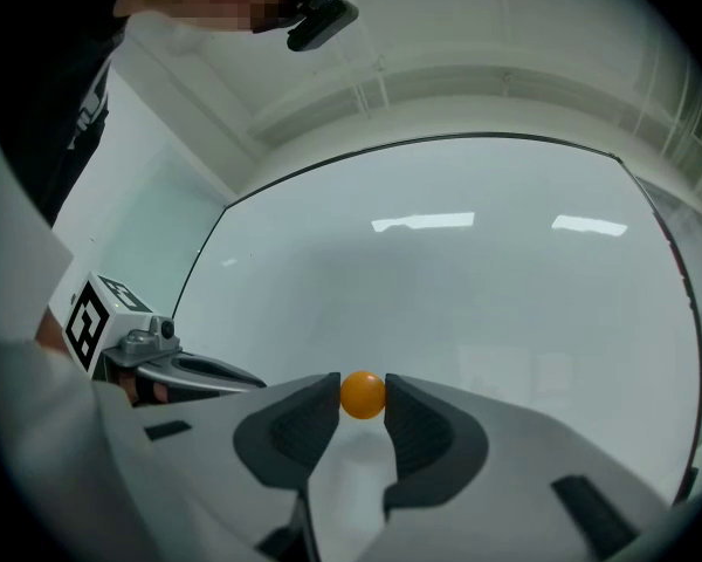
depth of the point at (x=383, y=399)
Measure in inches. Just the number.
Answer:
3.7
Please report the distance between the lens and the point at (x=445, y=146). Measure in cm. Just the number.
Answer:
25.1
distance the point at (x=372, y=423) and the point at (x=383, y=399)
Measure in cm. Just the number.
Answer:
6.9
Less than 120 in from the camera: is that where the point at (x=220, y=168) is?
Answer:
yes
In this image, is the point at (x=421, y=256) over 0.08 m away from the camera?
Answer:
yes
